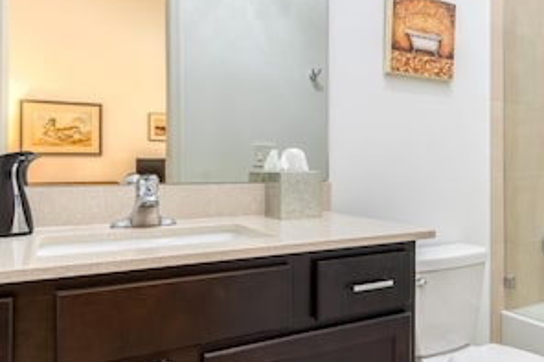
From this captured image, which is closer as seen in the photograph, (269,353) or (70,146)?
(269,353)

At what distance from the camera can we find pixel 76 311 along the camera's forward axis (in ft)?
3.03

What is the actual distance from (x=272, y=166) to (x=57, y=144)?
552 mm

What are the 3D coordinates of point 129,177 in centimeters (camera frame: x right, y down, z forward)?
(-36, -1, 147)

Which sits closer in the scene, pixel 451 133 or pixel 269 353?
pixel 269 353

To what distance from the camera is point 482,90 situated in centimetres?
194

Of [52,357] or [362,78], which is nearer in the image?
[52,357]

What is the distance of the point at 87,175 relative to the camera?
4.76ft

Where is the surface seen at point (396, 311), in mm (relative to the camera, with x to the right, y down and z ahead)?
(304, 315, 1177)

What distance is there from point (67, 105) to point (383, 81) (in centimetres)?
97

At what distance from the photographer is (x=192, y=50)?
1.54 meters

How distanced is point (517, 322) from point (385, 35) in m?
1.30

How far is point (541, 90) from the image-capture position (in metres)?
1.97

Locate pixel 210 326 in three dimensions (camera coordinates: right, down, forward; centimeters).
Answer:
(-10, 27, 100)

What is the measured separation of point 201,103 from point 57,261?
73cm

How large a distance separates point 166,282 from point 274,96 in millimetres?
821

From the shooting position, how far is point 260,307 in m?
1.04

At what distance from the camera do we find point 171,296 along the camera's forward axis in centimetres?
97

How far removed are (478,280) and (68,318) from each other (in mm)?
1347

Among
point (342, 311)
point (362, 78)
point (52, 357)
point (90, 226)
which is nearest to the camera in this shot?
point (52, 357)

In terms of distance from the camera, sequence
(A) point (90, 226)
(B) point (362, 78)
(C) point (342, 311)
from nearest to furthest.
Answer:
(C) point (342, 311)
(A) point (90, 226)
(B) point (362, 78)

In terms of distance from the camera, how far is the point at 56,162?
142cm

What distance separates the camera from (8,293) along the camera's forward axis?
90cm
